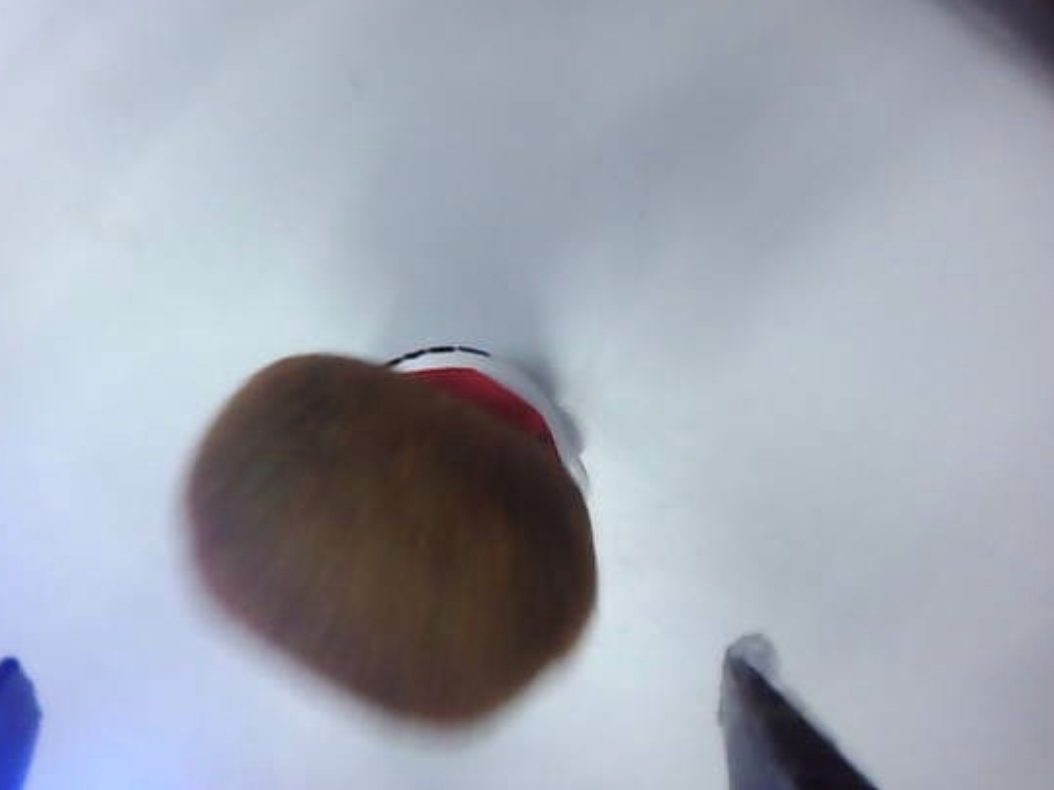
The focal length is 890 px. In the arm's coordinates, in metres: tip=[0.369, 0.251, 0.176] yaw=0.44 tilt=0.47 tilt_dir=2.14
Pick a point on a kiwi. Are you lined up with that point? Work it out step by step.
Kiwi: pixel (390, 536)
Going straight down, the gripper lands at: (416, 552)
Gap right in the picture: about -0.004 m
Gap up in the picture: about 0.002 m
Picture right, in the arm's axes = (cos(yaw), sin(yaw)) = (cos(0.44), sin(0.44)) = (0.905, 0.426)
Picture up, in the arm's axes = (-sin(yaw), cos(yaw)) = (-0.426, 0.905)
Move = gap right * picture right + gap up * picture up = -0.004 * (0.905, 0.426) + 0.002 * (-0.426, 0.905) = (-0.004, 0.000) m
Target = tip + move = (0.369, 0.251) + (-0.004, 0.000) = (0.365, 0.251) m
Length of the move = sqrt((-0.004)^2 + 0.000^2) = 0.004 m
Lined up (within 0.02 m)? 0.004 < 0.02, so yes
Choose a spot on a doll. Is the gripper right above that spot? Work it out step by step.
Doll: pixel (495, 390)
Going straight down, the gripper lands at: (416, 552)
Gap right in the picture: about 0.010 m
Gap up in the picture: about 0.013 m
Picture right, in the arm's axes = (cos(yaw), sin(yaw)) = (cos(0.44), sin(0.44)) = (0.905, 0.426)
Picture up, in the arm's axes = (-sin(yaw), cos(yaw)) = (-0.426, 0.905)
Move = gap right * picture right + gap up * picture up = 0.010 * (0.905, 0.426) + 0.013 * (-0.426, 0.905) = (0.004, 0.016) m
Target = tip + move = (0.369, 0.251) + (0.004, 0.016) = (0.373, 0.267) m
Length of the move = sqrt(0.004^2 + 0.016^2) = 0.016 m
Lined up (within 0.02 m)? 0.016 < 0.02, so yes
